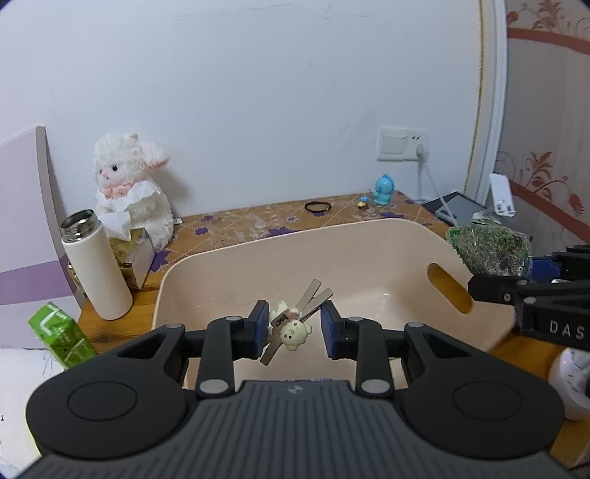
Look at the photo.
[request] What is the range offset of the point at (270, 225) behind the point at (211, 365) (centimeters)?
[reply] 48.9
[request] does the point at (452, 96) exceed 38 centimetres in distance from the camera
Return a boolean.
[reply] True
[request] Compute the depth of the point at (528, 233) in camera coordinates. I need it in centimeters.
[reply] 63.3
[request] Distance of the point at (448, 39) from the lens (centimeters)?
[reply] 52.5
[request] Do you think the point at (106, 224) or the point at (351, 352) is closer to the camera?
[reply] point at (351, 352)
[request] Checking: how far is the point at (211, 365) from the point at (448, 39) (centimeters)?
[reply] 87.7
